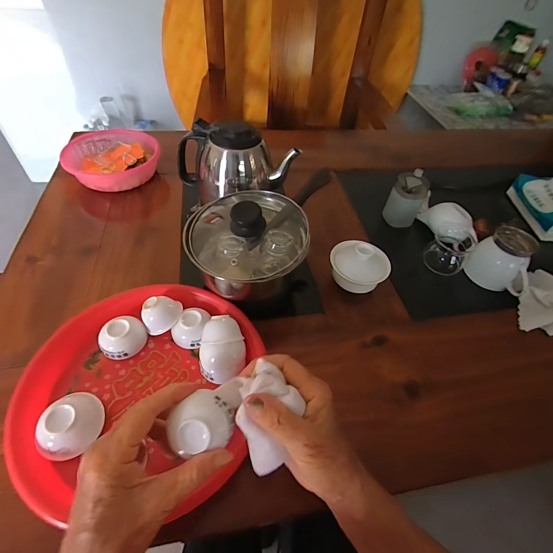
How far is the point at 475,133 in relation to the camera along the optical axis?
96.5cm

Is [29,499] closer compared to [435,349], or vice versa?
[29,499]

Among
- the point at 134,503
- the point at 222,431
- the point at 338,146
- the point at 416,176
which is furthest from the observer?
the point at 338,146

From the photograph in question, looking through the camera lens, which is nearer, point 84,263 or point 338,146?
point 84,263

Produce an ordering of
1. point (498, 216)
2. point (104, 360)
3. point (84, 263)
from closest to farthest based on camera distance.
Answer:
point (104, 360), point (84, 263), point (498, 216)

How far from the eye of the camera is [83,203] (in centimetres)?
56.0

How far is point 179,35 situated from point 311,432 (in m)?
1.594

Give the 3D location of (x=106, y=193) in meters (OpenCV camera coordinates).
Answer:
(-0.318, -0.155, 0.587)

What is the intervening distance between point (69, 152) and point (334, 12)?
121.1cm

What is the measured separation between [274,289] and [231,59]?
1.334 metres

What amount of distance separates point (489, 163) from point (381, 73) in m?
1.046

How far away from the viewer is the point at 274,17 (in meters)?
1.175

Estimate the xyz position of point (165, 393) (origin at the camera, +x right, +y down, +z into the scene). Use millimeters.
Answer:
(-88, 92, 249)

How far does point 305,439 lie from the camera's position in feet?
0.771

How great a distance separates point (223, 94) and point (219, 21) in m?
0.253

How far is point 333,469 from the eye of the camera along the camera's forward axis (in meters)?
0.236

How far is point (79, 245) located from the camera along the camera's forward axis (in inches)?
19.40

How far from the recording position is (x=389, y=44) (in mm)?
1423

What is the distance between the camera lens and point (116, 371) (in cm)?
36.8

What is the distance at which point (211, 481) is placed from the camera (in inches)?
11.27

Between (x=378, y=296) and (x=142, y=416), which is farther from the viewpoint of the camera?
(x=378, y=296)

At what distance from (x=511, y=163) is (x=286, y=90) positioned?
93.4 centimetres

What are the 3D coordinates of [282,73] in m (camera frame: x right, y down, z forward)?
(0.024, -0.824, 1.272)
